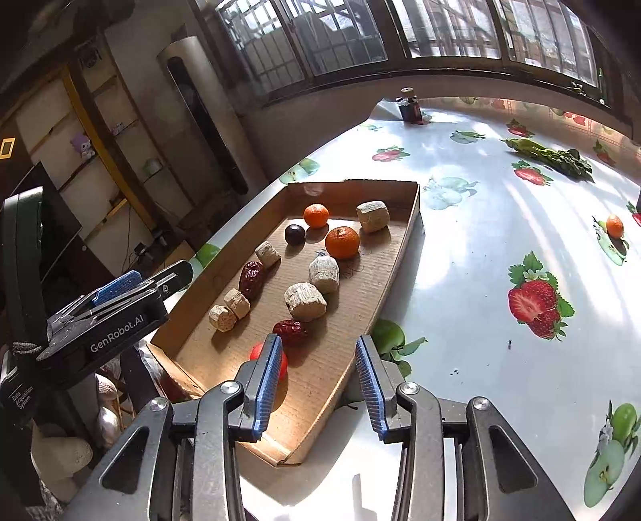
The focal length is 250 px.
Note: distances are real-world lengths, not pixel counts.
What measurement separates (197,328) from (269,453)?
183 mm

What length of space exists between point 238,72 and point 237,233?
6.791 feet

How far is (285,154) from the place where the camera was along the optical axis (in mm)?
1794

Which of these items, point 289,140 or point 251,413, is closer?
point 251,413

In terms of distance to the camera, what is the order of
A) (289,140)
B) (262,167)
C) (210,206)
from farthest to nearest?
(262,167) > (289,140) > (210,206)

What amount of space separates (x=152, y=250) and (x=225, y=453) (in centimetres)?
190.9

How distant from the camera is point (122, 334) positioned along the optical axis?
0.302ft

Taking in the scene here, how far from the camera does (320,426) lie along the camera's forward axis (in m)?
0.14

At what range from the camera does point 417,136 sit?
17.36 inches

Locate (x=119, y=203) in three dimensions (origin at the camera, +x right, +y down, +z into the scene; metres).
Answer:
(-1.495, -0.552, 1.357)

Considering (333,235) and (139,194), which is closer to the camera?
(333,235)

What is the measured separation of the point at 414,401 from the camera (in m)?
0.07

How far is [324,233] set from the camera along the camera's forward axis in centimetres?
29.6

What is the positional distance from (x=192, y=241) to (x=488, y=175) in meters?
1.72

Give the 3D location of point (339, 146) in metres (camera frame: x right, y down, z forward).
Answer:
(0.050, -0.284, 0.481)

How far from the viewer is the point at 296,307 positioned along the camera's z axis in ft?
0.65

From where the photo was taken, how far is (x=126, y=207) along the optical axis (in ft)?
4.68

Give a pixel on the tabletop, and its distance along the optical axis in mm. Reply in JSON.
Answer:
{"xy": [473, 249], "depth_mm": 210}
